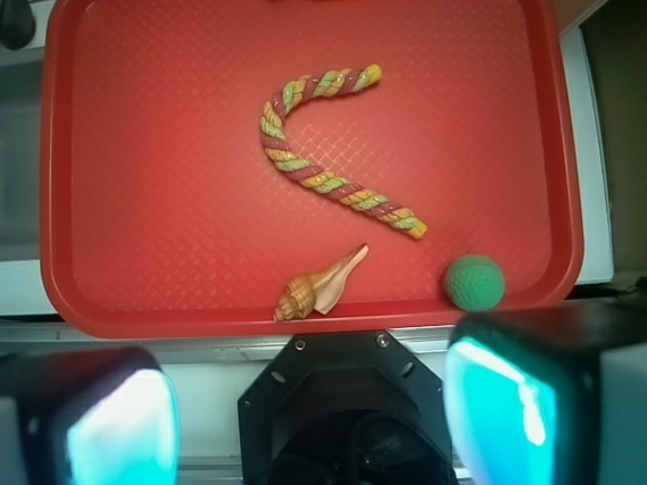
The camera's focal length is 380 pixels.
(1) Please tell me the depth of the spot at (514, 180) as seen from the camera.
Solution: The spot at (514, 180) sits about 0.30m away.
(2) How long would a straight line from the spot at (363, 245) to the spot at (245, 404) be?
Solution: I'd say 0.15m.
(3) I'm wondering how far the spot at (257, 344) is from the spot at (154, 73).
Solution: Just about 0.23m.
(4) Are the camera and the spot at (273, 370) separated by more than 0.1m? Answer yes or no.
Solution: Yes
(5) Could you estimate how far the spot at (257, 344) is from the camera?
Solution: The spot at (257, 344) sits about 0.29m away.
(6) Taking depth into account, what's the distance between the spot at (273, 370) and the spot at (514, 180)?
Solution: Estimated: 0.24m.
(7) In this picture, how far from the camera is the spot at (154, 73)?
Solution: That's 0.29m.
